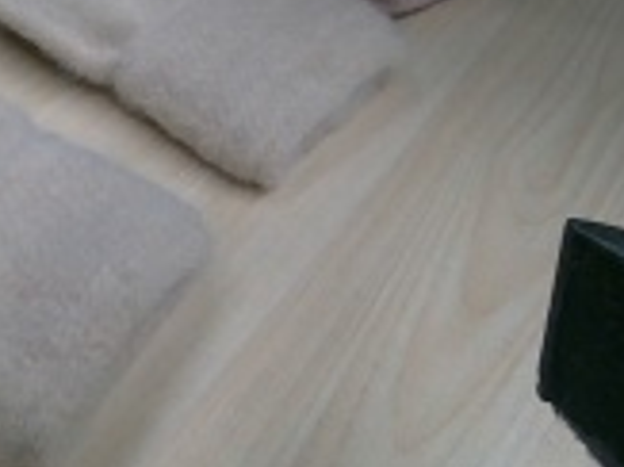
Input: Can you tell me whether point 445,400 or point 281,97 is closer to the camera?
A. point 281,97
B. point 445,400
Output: B.
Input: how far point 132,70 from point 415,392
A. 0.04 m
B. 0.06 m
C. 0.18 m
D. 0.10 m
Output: D.
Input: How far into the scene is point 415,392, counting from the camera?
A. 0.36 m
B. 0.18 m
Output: B.
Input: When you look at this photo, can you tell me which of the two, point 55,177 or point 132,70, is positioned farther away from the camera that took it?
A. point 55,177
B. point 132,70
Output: B.
